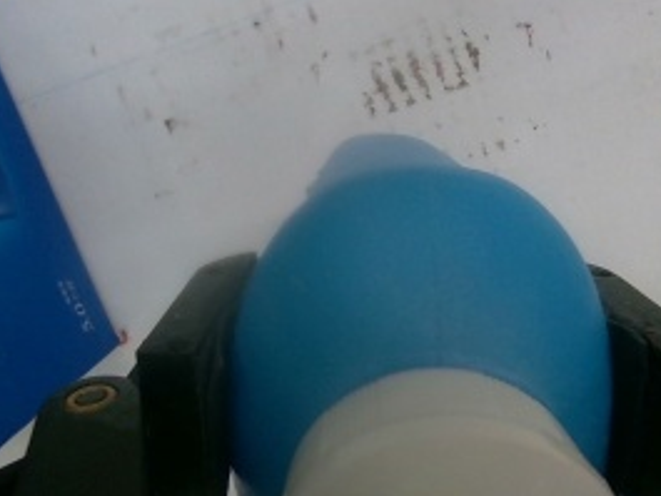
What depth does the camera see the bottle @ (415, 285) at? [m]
Approximately 0.075 m
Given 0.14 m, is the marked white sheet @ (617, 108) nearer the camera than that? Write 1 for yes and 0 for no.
0
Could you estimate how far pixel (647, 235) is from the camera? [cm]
Approximately 33.4 cm
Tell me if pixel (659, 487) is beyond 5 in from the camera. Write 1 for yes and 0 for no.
0
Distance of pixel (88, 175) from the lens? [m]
Approximately 0.325 m
